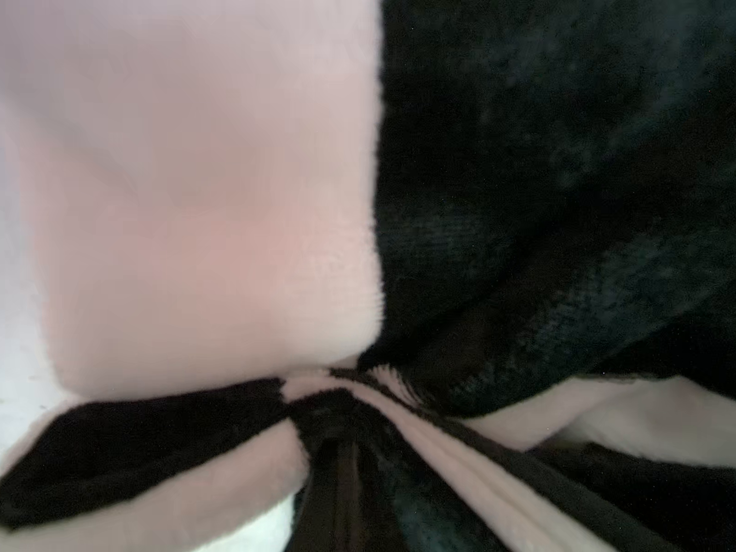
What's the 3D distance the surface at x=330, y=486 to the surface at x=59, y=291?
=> About 0.088 meters
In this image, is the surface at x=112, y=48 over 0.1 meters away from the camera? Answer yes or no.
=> No
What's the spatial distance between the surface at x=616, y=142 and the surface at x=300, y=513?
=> About 0.106 meters
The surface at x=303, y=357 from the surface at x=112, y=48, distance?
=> About 0.085 meters
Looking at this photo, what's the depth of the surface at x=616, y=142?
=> About 0.078 meters
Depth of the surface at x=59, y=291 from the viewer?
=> About 0.079 meters
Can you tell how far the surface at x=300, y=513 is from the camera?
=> About 0.063 meters
